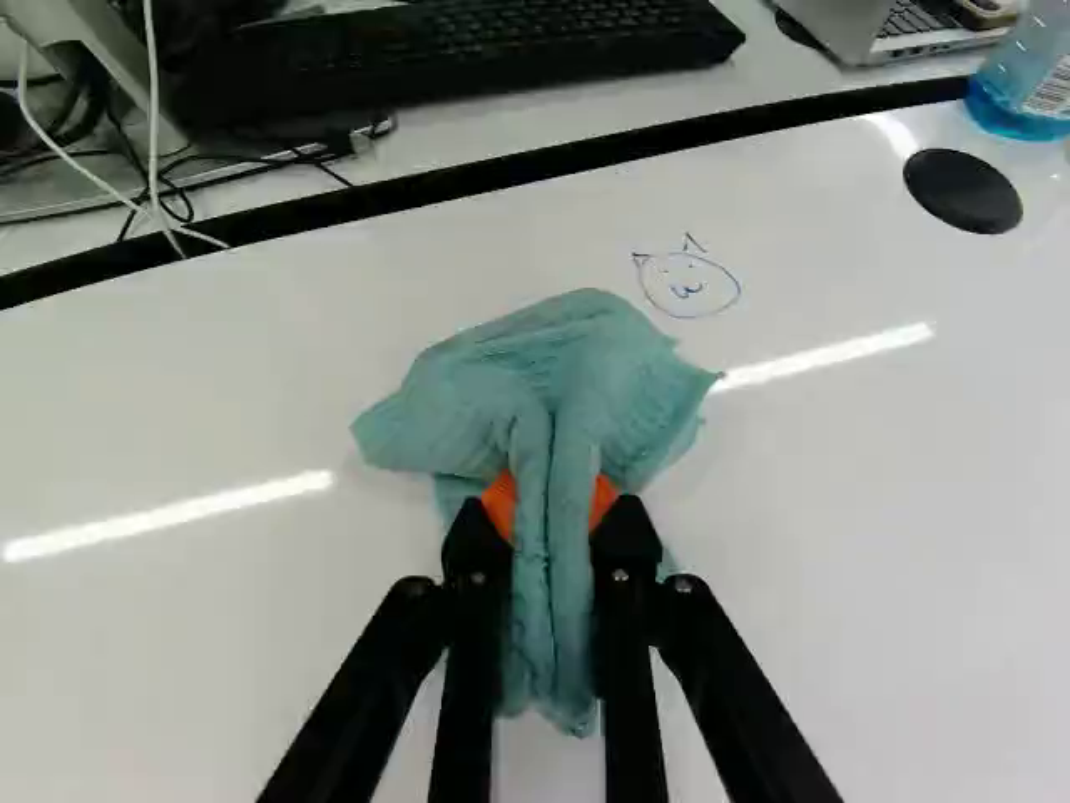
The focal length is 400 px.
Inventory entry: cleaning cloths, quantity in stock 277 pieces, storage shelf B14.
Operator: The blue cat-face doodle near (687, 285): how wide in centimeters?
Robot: 6.0 cm
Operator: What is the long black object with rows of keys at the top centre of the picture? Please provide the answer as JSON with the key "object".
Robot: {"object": "keyboard"}
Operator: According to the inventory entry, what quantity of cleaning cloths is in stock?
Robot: 277 pieces
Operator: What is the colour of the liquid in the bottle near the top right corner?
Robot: The liquid in the bottle is blue.
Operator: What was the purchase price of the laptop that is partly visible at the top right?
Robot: The purchase price of the laptop cannot be determined from the photo.
